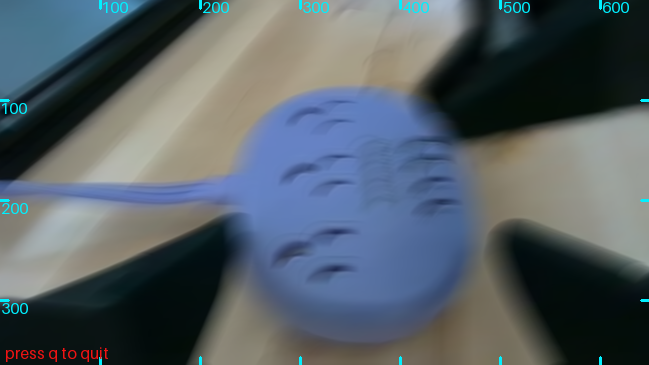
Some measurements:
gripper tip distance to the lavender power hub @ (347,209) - 12 mm
